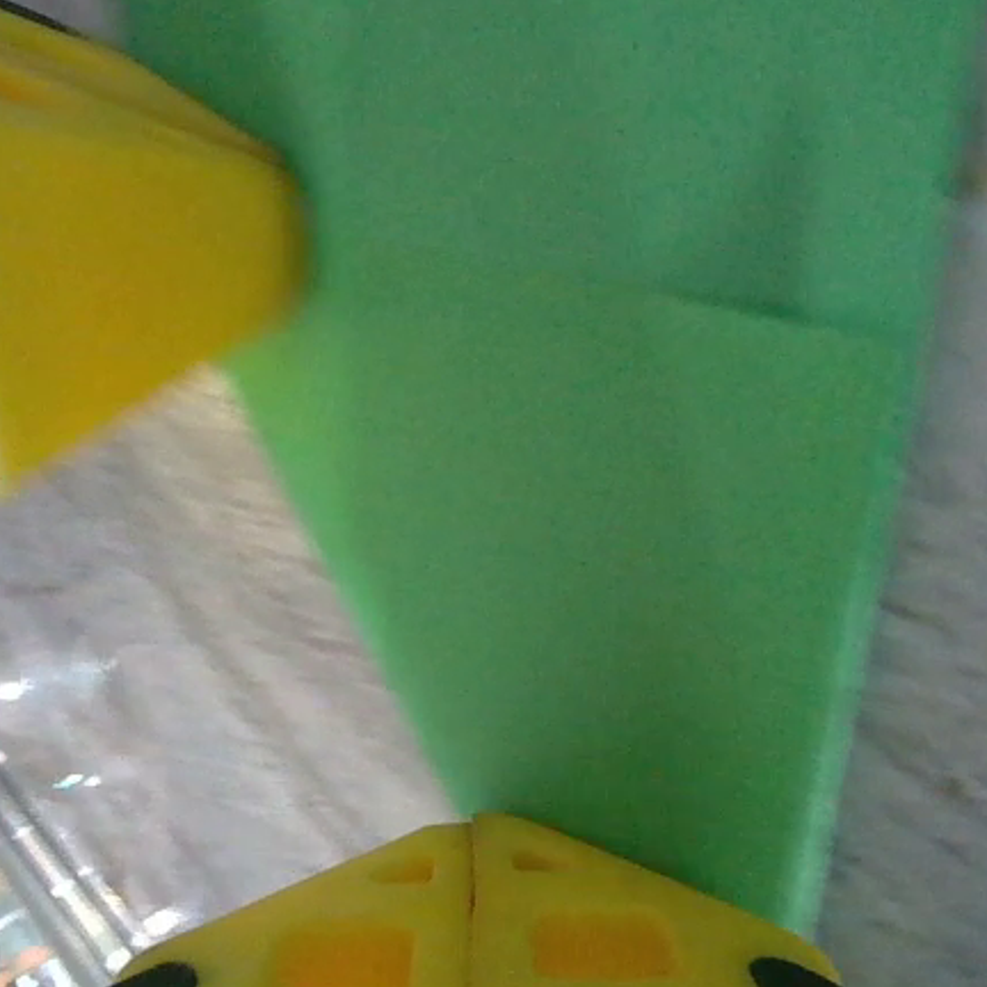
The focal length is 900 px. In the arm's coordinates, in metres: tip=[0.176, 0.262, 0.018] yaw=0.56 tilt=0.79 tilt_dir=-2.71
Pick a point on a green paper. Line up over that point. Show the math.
Green paper: pixel (592, 492)
Going straight down, the gripper lands at: (517, 831)
Offset right in the picture: about 0.009 m
Offset up in the picture: about 0.040 m
Picture right, in the arm's axes = (cos(yaw), sin(yaw)) = (cos(0.56), sin(0.56)) = (0.847, 0.531)
Picture up, in the arm's axes = (-sin(yaw), cos(yaw)) = (-0.531, 0.847)
Move = offset right * picture right + offset up * picture up = 0.009 * (0.847, 0.531) + 0.040 * (-0.531, 0.847) = (-0.014, 0.039) m
Target = tip + move = (0.176, 0.262) + (-0.014, 0.039) = (0.162, 0.301) m
Length of the move = sqrt((-0.014)^2 + 0.039^2) = 0.041 m
Already lined up (within 0.02 m)? 0.041 >= 0.02, so no
